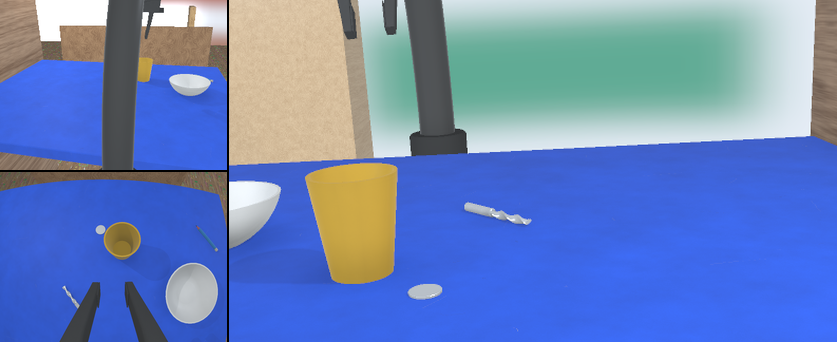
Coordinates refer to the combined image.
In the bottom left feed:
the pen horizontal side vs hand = right
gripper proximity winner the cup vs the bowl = cup
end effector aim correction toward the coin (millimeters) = 29 left and 41 up
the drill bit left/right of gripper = left
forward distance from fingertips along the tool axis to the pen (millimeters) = 200
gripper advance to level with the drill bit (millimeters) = 156
